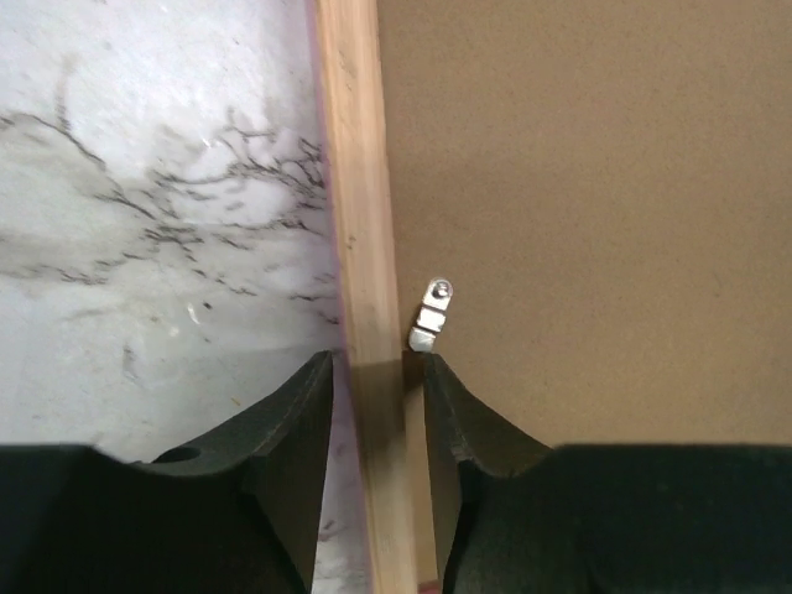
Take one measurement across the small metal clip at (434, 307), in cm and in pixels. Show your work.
True size ≈ 2.5 cm
Opposite edges: (418, 352), (445, 279)
Size in pixels = √((445 - 418)² + (352 - 279)²) = 78 px
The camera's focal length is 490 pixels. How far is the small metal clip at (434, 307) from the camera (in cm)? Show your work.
Depth = focal length · true size / size in pixels = 490 · 2.5 / 78 = 15.7 cm
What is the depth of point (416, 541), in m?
0.176
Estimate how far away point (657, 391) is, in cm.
18.2
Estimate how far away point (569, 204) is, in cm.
15.5
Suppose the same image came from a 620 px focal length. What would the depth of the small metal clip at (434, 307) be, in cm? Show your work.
Depth = focal length · true size / size in pixels = 620 · 2.5 / 78 = 19.9 cm
